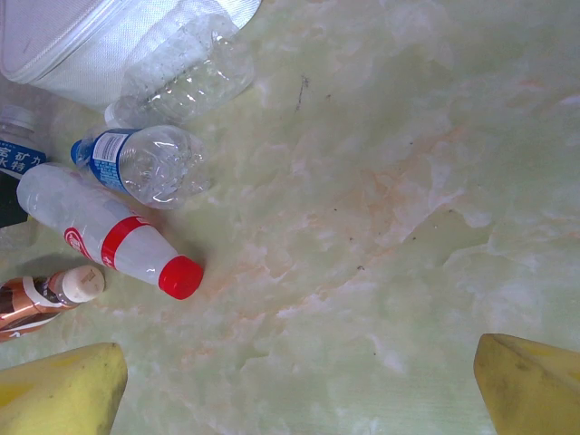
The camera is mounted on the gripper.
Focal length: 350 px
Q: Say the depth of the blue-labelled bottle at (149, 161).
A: Close to 25.5 centimetres.
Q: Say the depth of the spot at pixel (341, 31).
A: Close to 25.3 centimetres.
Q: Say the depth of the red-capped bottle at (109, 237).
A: Close to 27.5 centimetres.
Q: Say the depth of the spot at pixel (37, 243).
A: Close to 40.8 centimetres.
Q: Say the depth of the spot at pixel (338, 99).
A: Close to 24.6 centimetres.
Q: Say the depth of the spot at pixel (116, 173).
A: Close to 26.6 centimetres.
